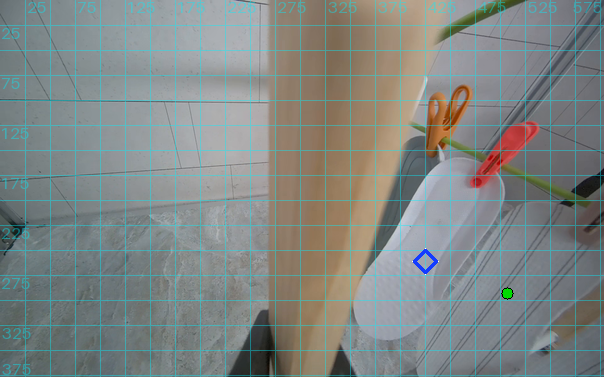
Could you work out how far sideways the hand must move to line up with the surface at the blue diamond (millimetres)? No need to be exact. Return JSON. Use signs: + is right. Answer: {"right_mm": 144}
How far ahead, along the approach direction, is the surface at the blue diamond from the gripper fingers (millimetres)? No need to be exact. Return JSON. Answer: {"value_mm": 113}
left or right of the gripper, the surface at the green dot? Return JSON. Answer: {"value": "right"}
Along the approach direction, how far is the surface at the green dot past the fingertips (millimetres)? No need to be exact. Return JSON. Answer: {"value_mm": 57}
